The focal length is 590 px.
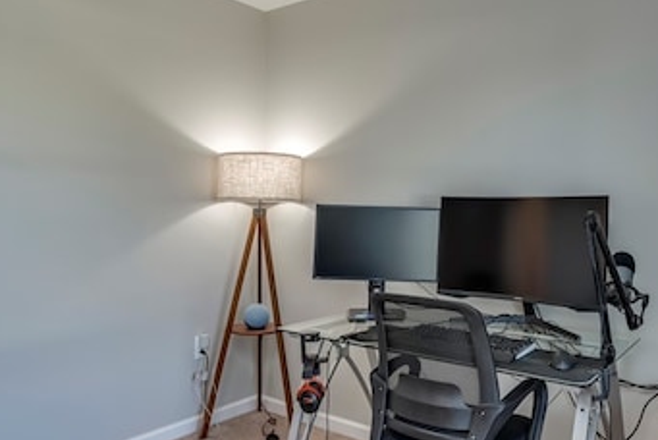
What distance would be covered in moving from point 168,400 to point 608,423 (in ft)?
7.23

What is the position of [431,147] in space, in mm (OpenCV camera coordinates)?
(517, -361, 2887)

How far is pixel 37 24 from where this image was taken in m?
2.69

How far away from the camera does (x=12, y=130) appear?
2623 millimetres

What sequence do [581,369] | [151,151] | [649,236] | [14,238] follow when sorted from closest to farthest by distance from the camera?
[581,369]
[649,236]
[14,238]
[151,151]

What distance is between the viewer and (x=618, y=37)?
89.7 inches

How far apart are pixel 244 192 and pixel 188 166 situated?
35 cm

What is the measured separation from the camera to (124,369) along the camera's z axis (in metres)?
3.04

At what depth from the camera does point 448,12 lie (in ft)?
9.22

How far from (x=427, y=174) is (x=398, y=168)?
0.60 feet

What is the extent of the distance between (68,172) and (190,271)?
2.71ft

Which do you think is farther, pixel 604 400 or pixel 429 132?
pixel 429 132

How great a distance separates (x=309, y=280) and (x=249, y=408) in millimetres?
885

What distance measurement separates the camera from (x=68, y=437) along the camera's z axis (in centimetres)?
284

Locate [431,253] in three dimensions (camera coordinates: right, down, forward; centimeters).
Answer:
(48, 15, 266)

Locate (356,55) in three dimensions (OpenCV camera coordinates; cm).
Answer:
(16, -90, 320)

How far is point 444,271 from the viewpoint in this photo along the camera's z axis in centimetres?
258

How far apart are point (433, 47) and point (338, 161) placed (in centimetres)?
82

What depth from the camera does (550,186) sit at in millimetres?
2466

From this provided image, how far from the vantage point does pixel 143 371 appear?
312 cm

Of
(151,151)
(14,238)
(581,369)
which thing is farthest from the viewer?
(151,151)

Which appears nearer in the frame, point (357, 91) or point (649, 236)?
point (649, 236)

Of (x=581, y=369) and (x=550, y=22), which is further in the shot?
(x=550, y=22)
